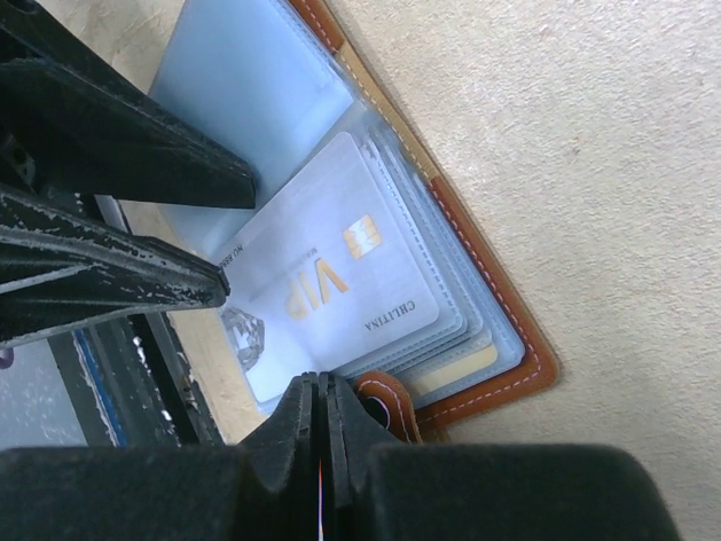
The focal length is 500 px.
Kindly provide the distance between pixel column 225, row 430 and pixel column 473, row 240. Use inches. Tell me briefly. Pixel column 473, row 240 lies at a distance from pixel column 225, row 430 of about 6.0 inches.
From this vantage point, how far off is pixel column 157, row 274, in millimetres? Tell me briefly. The depth of pixel column 157, row 274 is 131 millimetres.
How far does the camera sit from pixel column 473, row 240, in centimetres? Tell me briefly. The range from the camera to pixel column 473, row 240 is 12.7 centimetres.
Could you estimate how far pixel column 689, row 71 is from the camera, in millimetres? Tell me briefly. The distance between the lens and pixel column 689, row 71 is 96 millimetres.
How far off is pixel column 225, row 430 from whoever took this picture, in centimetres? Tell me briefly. The depth of pixel column 225, row 430 is 22.0 centimetres.
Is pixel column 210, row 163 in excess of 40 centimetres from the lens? No.
